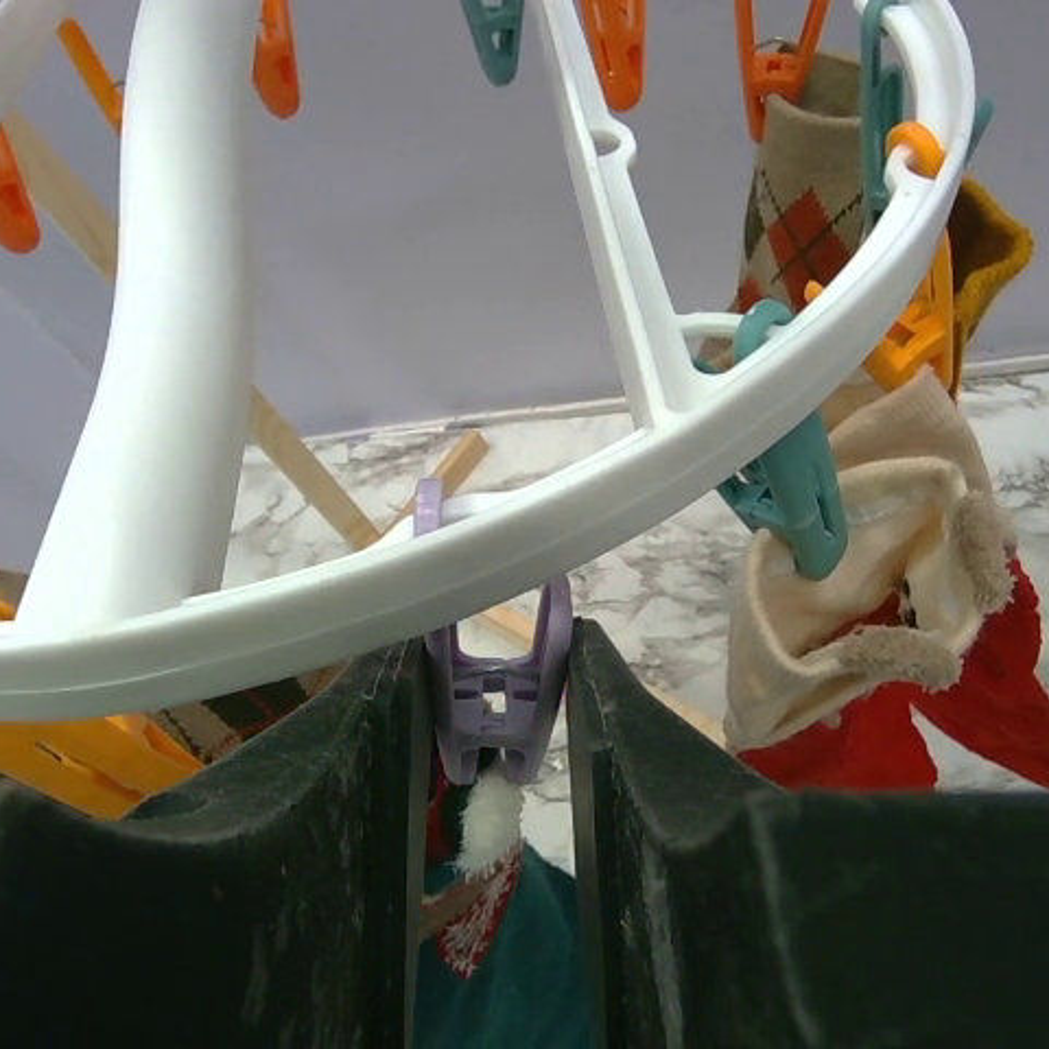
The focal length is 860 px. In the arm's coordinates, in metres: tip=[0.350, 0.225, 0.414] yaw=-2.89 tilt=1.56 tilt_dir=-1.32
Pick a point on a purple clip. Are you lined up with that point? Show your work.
Purple clip: pixel (516, 731)
Spot straight below the gripper: (808, 1028)
Error right in the image: about 0.002 m
Error up in the image: about -0.015 m, ignoring height (the point only appears above the landing spot because of the viewpoint)
Image right, in the arm's axes = (cos(yaw), sin(yaw)) = (cos(-2.89), sin(-2.89)) = (-0.969, -0.249)
Image up, in the arm's axes = (-sin(yaw), cos(yaw)) = (0.249, -0.969)
Move = error right * image right + error up * image up = 0.002 * (-0.969, -0.249) + (-0.015) * (0.249, -0.969) = (-0.006, 0.014) m
New position = tip + move = (0.350, 0.225) + (-0.006, 0.014) = (0.344, 0.239) m
Length of the move = sqrt((-0.006)^2 + 0.014^2) = 0.015 m
Lined up (within 0.02 m)? 0.015 < 0.02, so yes
